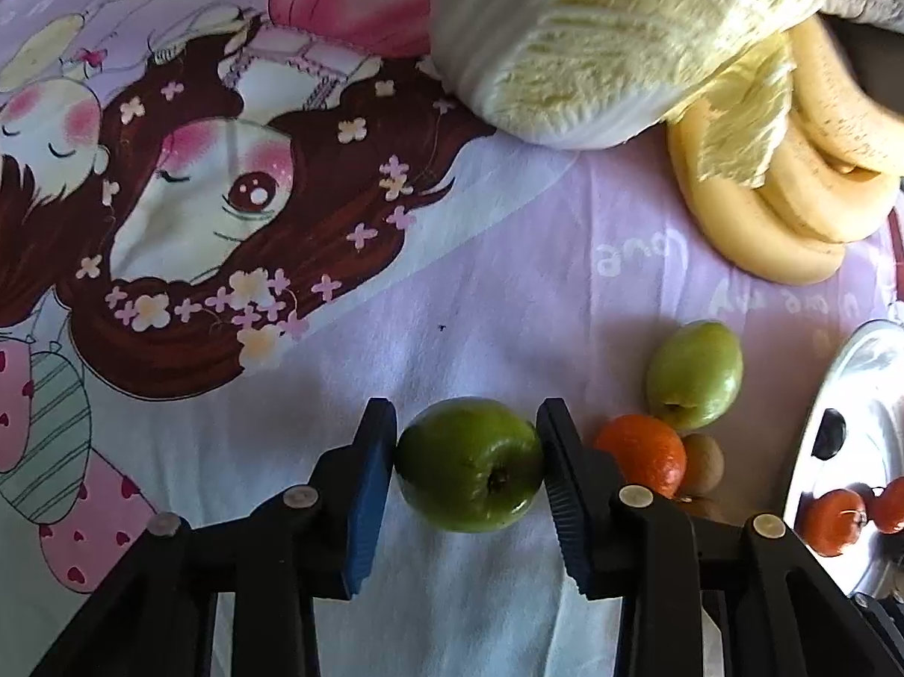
Moving the cartoon-print cloth at [187, 204] away from the photo's centre by pulling: which side is the puller on, right or left?
Answer: left
If we cropped this photo down to only its left half, would the part of the cartoon-print cloth at [187, 204] still be in it?
Answer: yes
